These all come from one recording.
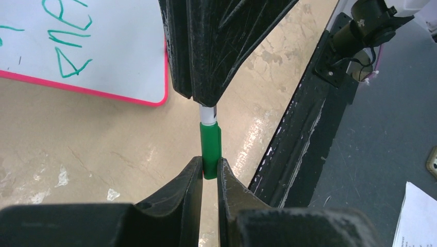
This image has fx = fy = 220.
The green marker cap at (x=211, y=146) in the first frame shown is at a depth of 13.7 cm.
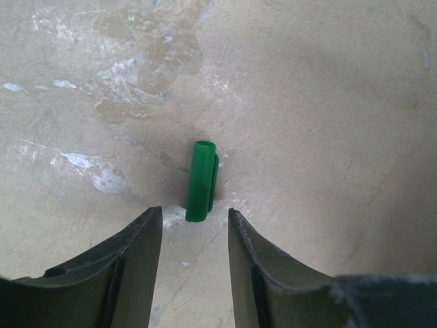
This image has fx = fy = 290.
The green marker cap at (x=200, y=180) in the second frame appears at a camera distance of 14.9 cm.
